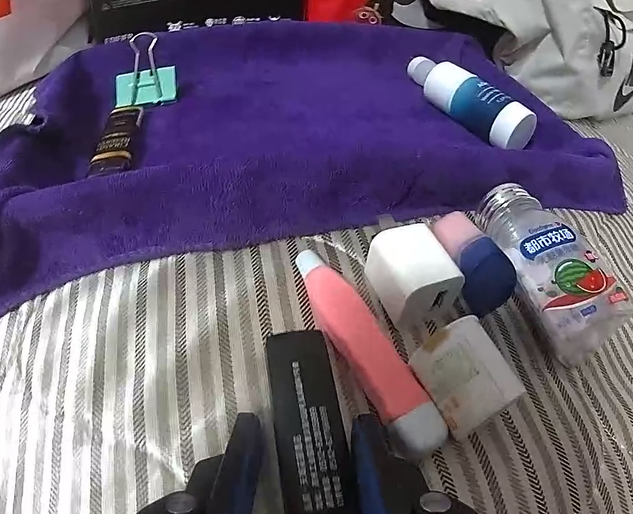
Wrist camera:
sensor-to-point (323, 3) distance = 13.8 in
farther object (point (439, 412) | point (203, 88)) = point (203, 88)
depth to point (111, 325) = 5.5 in
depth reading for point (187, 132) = 8.8 in
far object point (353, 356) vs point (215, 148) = point (215, 148)
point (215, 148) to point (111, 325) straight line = 4.5 in
